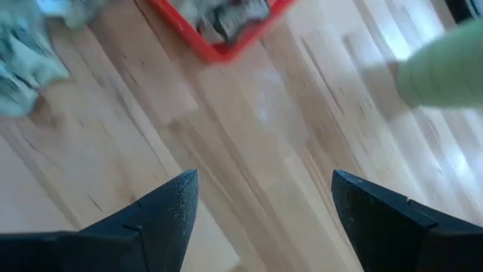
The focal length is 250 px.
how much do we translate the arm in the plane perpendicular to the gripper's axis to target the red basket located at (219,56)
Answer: Left: 2.9 centimeters, up: 4.8 centimeters.
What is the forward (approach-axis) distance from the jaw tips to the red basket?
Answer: 9.1 centimeters.
